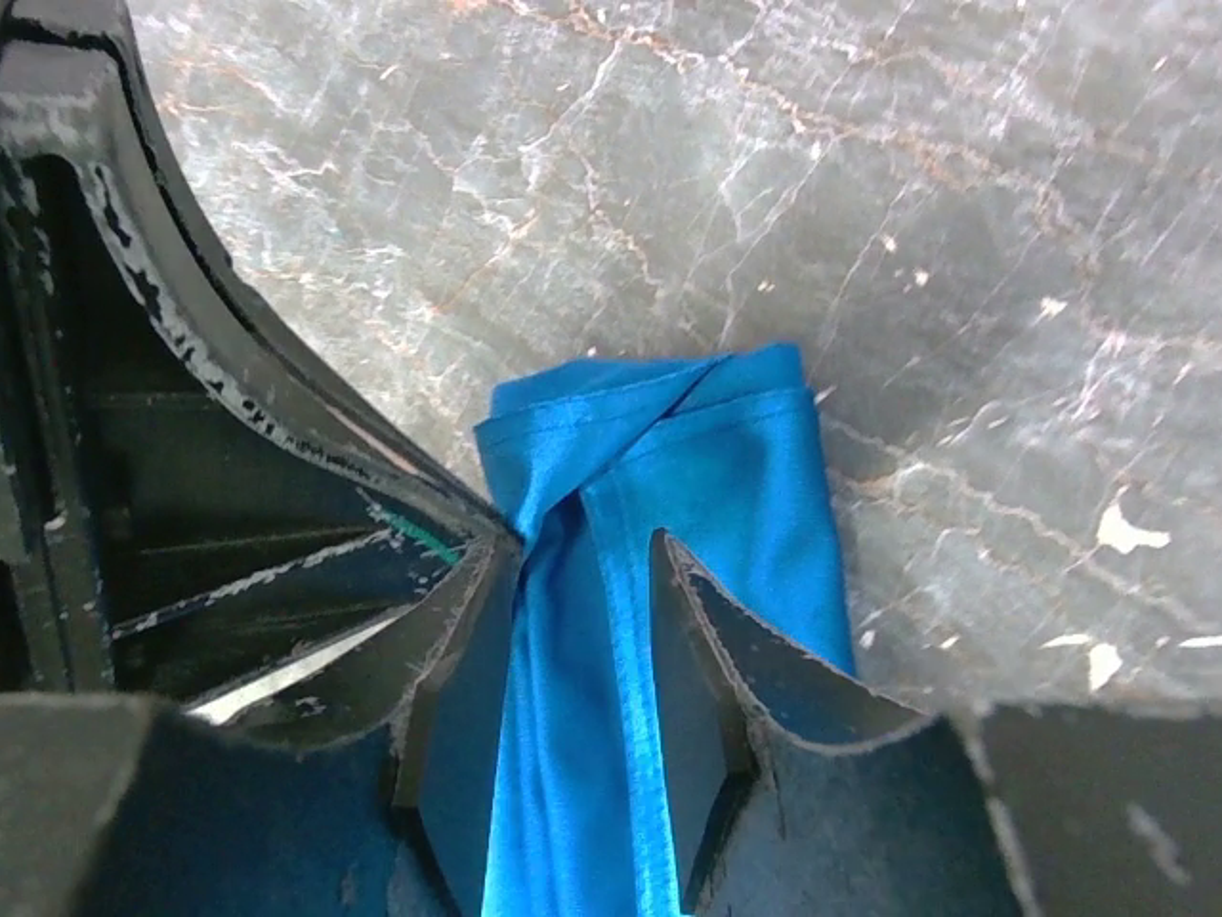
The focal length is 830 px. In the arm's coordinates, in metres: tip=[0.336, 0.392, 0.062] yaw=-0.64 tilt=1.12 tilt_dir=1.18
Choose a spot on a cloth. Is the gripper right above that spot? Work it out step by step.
Cloth: pixel (629, 447)
Going straight down, the gripper lands at: (681, 567)
Gap right in the picture ≈ -0.002 m
Gap up in the picture ≈ 0.024 m
Picture right, in the arm's axes = (cos(yaw), sin(yaw)) = (cos(-0.64), sin(-0.64)) = (0.802, -0.597)
Picture up, in the arm's axes = (-sin(yaw), cos(yaw)) = (0.597, 0.802)
Move = gap right · picture right + gap up · picture up = -0.002 · (0.802, -0.597) + 0.024 · (0.597, 0.802) = (0.013, 0.020) m
Goal = tip + move = (0.336, 0.392) + (0.013, 0.020) = (0.349, 0.412) m
Distance to move = √(0.013² + 0.020²) = 0.024 m
Lined up (within 0.02 m)? 0.024 ≥ 0.02, so no
